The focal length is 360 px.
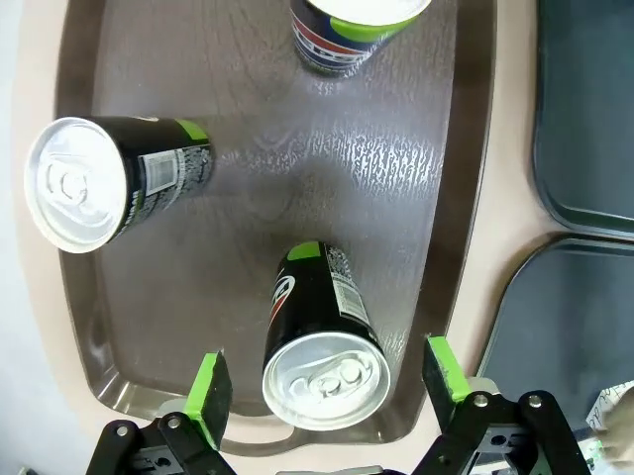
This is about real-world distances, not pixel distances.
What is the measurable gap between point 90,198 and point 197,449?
0.093 m

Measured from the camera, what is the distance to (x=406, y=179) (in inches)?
9.00

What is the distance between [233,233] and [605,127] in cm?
30.9

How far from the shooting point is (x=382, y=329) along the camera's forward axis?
26.8cm

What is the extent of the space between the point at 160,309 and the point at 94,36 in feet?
0.702

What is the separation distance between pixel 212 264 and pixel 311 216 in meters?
0.079

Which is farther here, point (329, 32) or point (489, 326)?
point (489, 326)

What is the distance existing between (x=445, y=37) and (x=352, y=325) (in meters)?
0.194

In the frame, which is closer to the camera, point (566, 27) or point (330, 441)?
point (566, 27)

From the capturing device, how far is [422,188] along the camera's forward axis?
0.231m

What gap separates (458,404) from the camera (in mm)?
96

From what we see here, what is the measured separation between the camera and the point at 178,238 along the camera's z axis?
238 millimetres

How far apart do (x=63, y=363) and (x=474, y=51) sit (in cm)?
44.1

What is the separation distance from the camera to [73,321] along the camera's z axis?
236mm

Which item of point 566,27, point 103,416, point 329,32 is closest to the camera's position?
point 329,32

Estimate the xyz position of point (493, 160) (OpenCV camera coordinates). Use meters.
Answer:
(0.121, -0.068, 0.228)

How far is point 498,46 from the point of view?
20.0 centimetres

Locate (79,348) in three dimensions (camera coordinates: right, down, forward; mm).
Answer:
(-204, 78, 245)

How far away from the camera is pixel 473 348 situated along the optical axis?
283mm

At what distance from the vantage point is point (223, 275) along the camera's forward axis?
0.249m

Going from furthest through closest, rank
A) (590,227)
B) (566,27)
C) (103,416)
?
1. (103,416)
2. (590,227)
3. (566,27)

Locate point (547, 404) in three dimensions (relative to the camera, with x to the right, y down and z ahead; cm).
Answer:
(6.5, 4.3, 8.3)

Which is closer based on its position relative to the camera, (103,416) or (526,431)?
(526,431)
